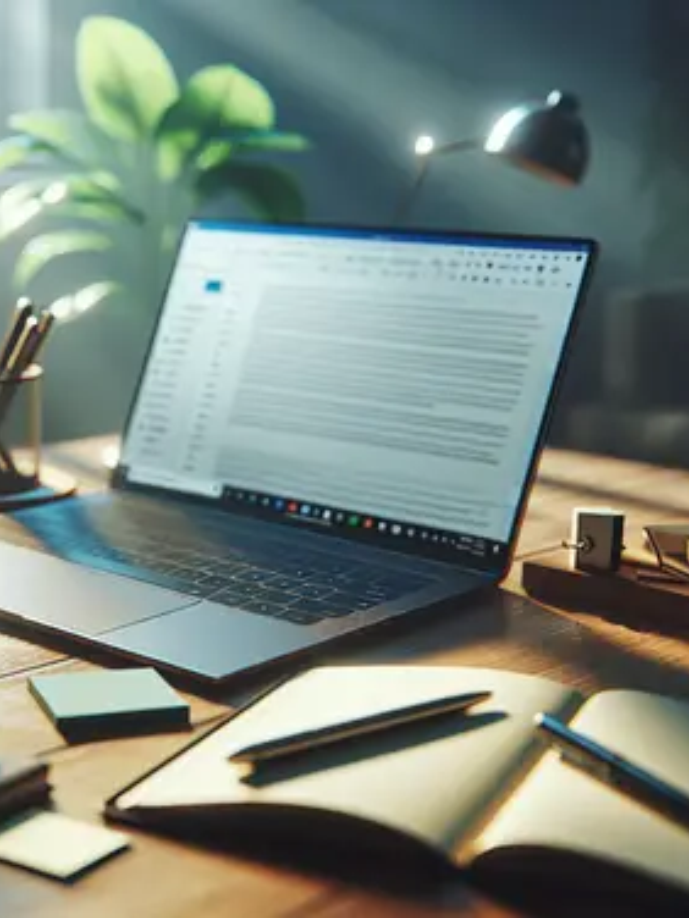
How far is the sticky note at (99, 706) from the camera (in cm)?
78.3
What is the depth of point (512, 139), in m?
1.617
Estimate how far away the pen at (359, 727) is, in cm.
70.8
